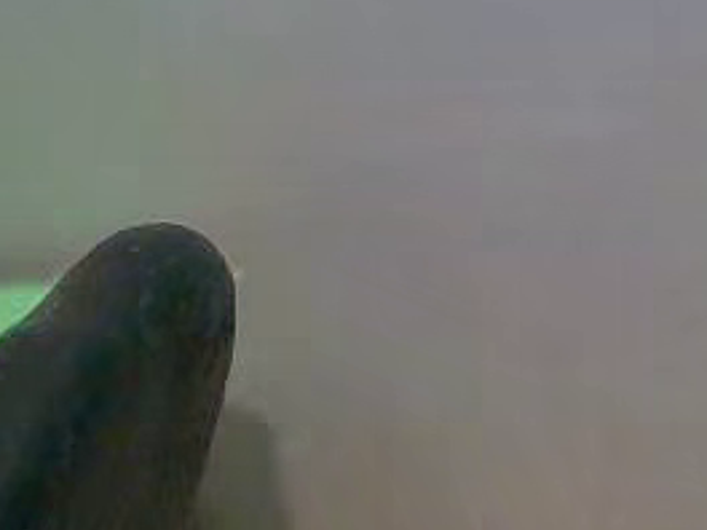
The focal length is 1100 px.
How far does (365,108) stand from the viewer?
0.522 meters

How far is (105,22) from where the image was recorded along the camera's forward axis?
51.6 cm

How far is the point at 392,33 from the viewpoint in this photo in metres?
0.493

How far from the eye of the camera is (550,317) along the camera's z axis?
1.936 ft

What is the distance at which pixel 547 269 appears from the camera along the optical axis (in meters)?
0.569

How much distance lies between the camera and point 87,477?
0.237 feet

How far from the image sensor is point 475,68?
497 millimetres

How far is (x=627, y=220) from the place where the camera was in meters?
0.538

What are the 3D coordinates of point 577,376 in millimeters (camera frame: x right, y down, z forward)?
(128, 64, 617)

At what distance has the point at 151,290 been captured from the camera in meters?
0.088
